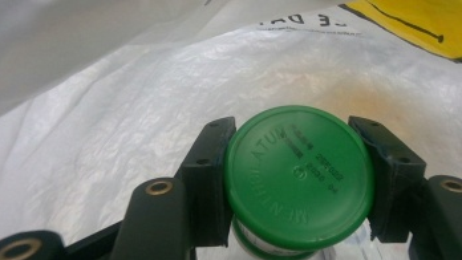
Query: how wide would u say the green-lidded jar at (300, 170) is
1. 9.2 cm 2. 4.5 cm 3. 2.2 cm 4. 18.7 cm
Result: 2
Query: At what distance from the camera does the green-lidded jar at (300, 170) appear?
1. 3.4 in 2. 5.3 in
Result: 1
